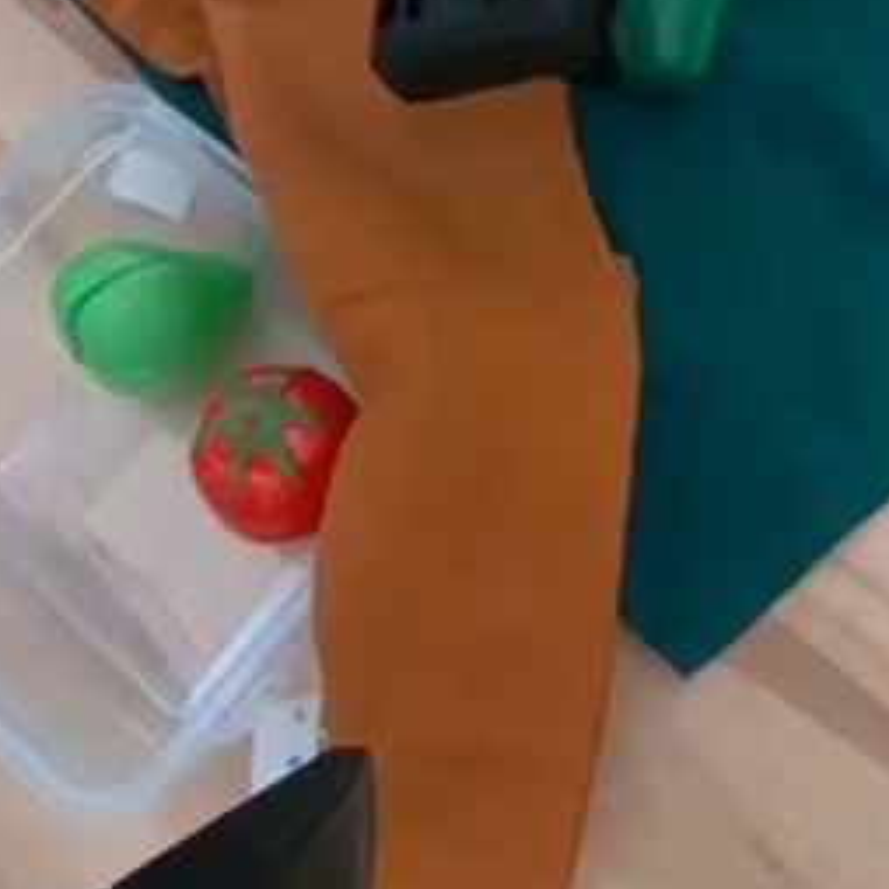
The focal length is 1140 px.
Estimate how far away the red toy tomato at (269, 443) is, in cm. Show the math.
Actual size ~ 5.1 cm
Endpoints: (240, 532), (294, 369)
Apparent size = sqrt((294 - 240)**2 + (532 - 369)**2) = 172 px
Depth = focal length * actual size / apparent size = 1140 * 5.1 / 172 = 33.8 cm
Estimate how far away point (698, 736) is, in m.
0.349
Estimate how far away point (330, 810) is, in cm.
9.0
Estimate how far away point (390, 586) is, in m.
0.289
